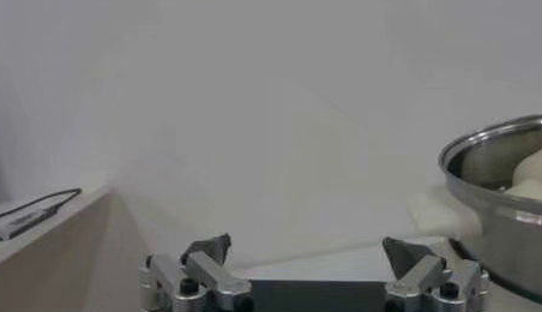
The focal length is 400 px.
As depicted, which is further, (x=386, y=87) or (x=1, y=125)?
(x=1, y=125)

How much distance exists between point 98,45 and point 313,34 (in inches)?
14.28

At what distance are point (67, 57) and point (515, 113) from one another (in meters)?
0.756

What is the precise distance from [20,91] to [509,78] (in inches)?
32.59

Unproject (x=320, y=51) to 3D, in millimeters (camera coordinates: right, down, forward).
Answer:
(82, -171, 637)

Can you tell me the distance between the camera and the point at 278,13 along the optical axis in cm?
63.3

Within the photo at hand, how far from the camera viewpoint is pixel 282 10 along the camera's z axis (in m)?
0.631

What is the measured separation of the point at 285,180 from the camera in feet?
2.269

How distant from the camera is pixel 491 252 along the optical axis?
0.284 m

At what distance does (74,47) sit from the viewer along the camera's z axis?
0.683m

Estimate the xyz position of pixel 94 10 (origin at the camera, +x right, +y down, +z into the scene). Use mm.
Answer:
(-294, -243, 666)

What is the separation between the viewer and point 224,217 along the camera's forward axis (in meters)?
0.719

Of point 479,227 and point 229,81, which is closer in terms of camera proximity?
point 479,227

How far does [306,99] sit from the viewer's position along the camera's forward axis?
65.7 centimetres

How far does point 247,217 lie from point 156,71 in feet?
0.978

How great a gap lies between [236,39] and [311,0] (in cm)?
13.5

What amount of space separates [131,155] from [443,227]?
56.5cm

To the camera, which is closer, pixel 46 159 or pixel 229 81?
pixel 229 81

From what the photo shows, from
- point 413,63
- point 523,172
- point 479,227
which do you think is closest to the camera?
point 479,227

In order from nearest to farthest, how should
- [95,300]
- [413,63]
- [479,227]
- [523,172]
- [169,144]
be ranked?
1. [479,227]
2. [523,172]
3. [413,63]
4. [169,144]
5. [95,300]

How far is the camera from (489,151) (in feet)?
1.362

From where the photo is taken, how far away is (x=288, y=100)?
66.1 cm

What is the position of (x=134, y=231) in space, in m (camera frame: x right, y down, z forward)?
(-0.250, 0.138, 0.745)
